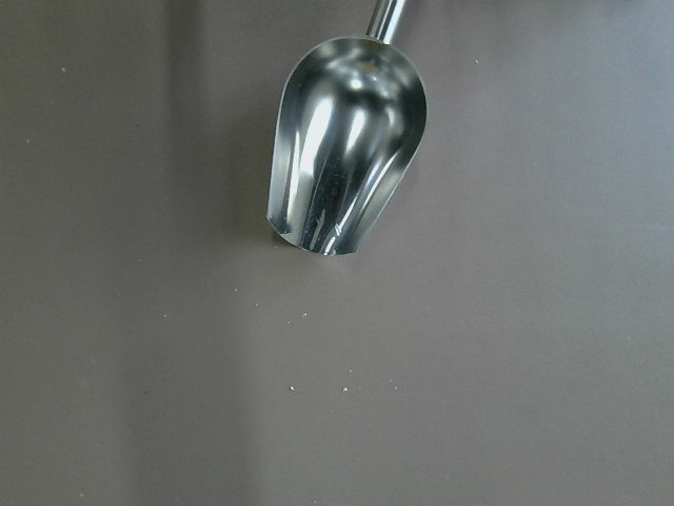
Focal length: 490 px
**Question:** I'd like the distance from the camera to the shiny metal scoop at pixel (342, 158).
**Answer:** 330 mm

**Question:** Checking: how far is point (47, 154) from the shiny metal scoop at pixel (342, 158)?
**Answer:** 211 mm

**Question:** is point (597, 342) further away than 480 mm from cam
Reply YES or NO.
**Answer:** NO

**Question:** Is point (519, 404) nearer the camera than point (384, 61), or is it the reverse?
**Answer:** point (384, 61)

